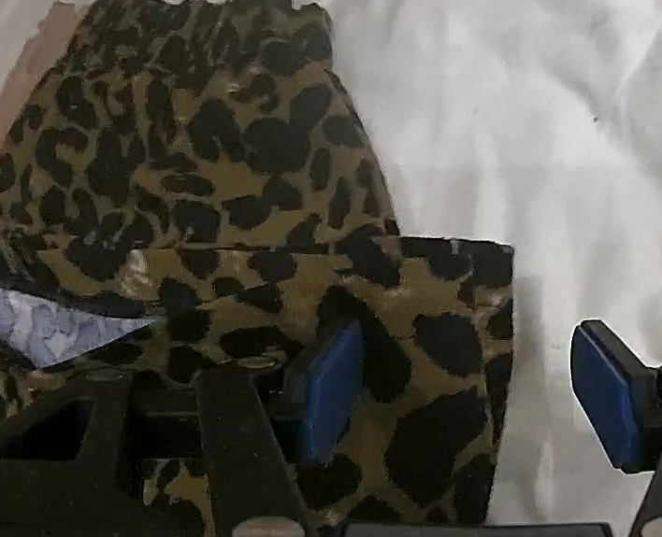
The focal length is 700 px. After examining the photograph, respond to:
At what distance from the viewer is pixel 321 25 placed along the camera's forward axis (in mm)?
269

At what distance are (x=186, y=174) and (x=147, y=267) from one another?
0.126 ft

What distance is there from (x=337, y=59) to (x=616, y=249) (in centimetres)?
14.6

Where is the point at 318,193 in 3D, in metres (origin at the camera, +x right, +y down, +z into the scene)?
(-0.004, -0.024, 0.227)

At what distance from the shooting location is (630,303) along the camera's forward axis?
18.5cm

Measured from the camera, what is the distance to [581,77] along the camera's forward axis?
8.66 inches

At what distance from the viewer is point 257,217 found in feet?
0.763

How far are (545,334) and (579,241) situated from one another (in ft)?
0.102

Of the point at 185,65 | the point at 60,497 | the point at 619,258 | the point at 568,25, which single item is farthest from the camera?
the point at 185,65

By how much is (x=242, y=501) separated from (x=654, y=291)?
15.3 cm

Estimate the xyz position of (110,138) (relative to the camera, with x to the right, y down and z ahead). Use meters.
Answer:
(-0.091, -0.050, 0.271)

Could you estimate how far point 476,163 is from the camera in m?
0.230

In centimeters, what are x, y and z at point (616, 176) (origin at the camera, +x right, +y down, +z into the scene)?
(8.8, -2.8, 20.2)

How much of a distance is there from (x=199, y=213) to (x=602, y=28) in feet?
0.513

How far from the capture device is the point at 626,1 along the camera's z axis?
0.719 feet

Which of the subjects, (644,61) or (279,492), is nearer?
(279,492)

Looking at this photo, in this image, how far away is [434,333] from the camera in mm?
179

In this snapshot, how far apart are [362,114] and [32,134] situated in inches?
6.06

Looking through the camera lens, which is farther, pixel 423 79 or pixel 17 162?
pixel 17 162

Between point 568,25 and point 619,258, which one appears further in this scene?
point 568,25

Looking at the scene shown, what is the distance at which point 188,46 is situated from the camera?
269 mm

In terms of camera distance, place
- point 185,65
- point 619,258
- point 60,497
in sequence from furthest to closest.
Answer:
point 185,65
point 619,258
point 60,497

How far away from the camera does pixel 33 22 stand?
0.427 meters
